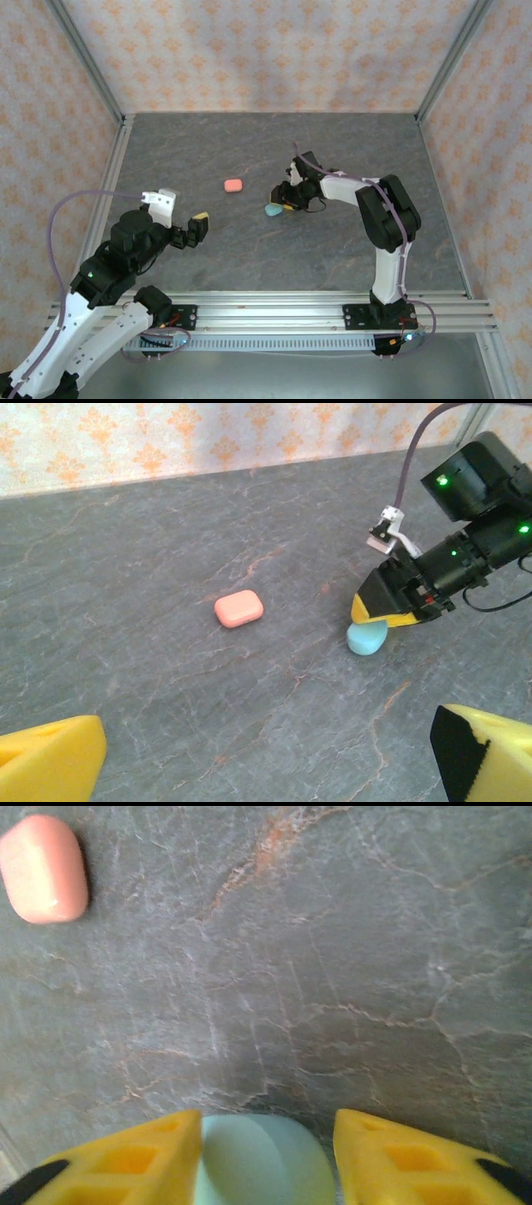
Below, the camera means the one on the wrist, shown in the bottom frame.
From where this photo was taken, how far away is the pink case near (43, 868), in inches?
From the viewpoint of this photo, the pink case near (43, 868) is 5.4 inches away.
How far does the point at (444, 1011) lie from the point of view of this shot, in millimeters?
The point at (444, 1011) is at a depth of 69 millimeters.
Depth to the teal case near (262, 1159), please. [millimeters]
Measured from the camera, the teal case near (262, 1159) is 84 millimeters away.
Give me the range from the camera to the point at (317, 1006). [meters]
In camera coordinates, the point at (317, 1006) has a depth of 0.089 meters.
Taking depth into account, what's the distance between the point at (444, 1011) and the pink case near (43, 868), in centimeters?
The distance from the point at (444, 1011) to the pink case near (43, 868) is 16.0 centimeters.
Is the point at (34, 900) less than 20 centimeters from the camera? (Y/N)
Y
